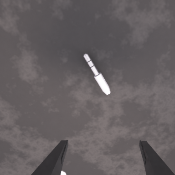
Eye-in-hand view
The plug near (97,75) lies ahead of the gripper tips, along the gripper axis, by 4 inches.
